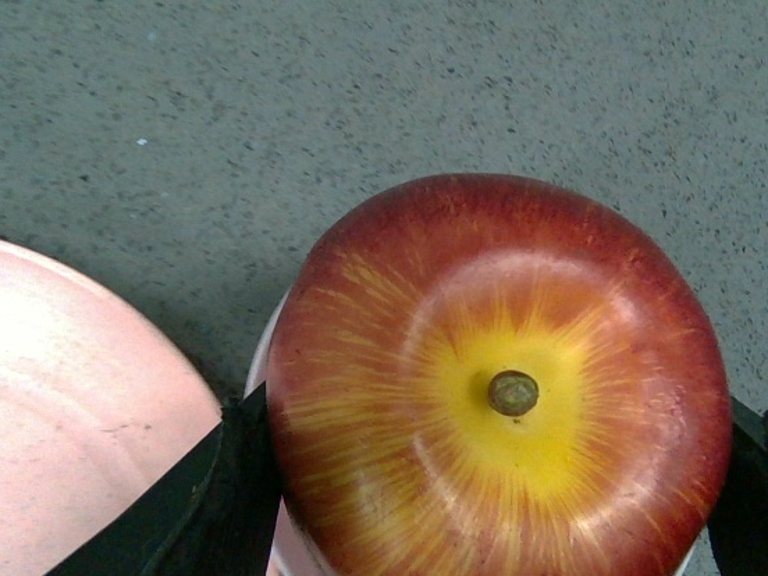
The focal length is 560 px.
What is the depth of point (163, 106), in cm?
20.2
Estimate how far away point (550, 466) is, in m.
0.074
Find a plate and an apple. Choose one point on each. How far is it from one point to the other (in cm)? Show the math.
Plate: at (95, 402), depth ≈ 15.7 cm
Apple: at (497, 388), depth ≈ 7.5 cm
Offset in the image plane ≈ 10.6 cm
Depth offset = 15.7 - 7.5 = 8.2 cm
Total distance = √(offset in the image plane² + depth offset²) = √(10.6² + 8.2²) = 13.4 cm
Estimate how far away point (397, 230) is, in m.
0.081
